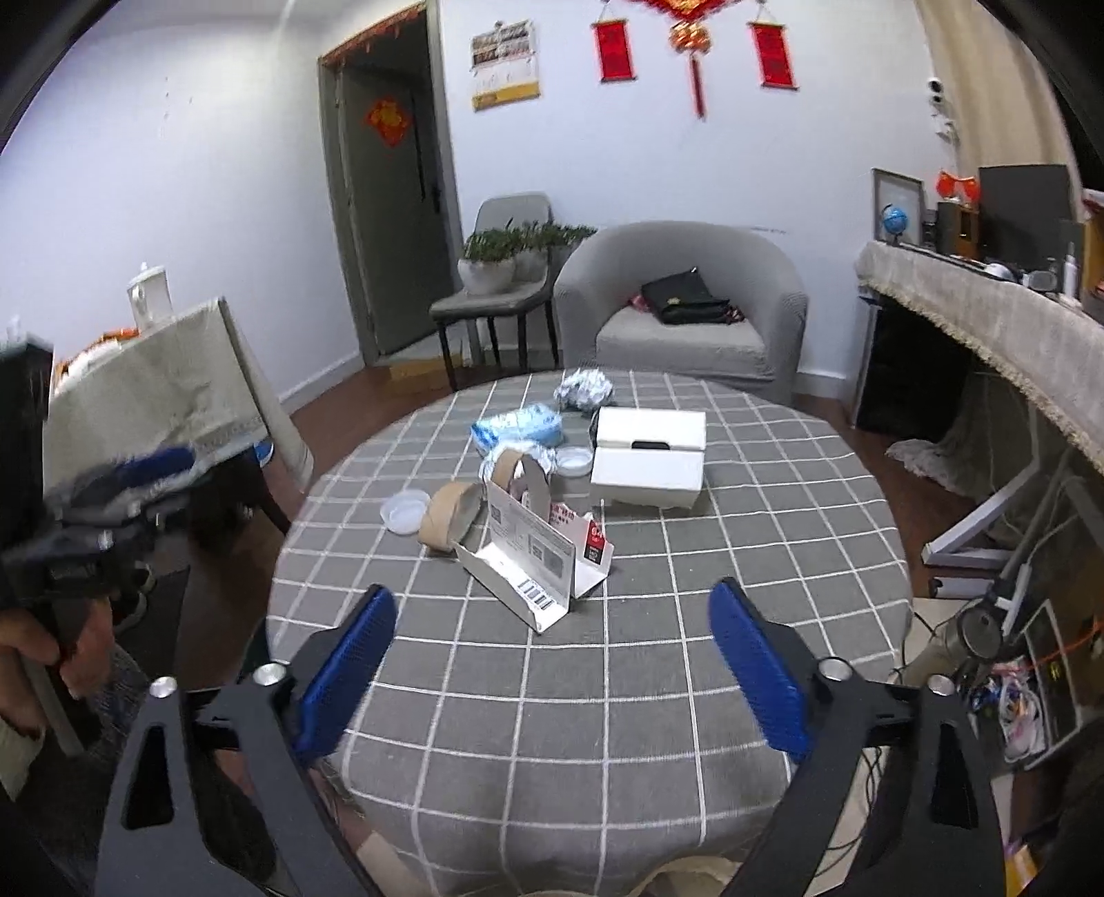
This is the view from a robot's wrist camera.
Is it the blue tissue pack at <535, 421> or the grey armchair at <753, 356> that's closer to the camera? The blue tissue pack.
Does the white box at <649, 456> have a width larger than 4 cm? Yes.
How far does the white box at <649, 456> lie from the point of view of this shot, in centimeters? Roughly 28.0 cm.
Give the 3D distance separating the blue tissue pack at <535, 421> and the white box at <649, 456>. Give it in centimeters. Roughly 13.5 cm.
